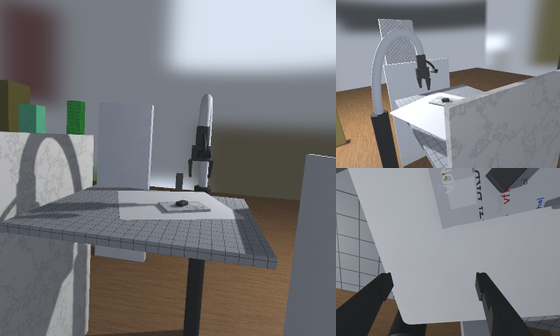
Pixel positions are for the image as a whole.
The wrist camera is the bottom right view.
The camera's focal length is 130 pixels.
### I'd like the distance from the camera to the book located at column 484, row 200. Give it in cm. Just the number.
17.5

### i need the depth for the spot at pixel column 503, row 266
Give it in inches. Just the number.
9.2

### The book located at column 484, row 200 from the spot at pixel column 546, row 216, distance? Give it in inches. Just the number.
4.0

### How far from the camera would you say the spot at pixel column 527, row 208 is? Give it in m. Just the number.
0.181

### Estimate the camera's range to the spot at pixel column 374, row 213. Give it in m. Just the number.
0.192

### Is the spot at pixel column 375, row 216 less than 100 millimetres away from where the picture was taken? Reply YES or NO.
NO

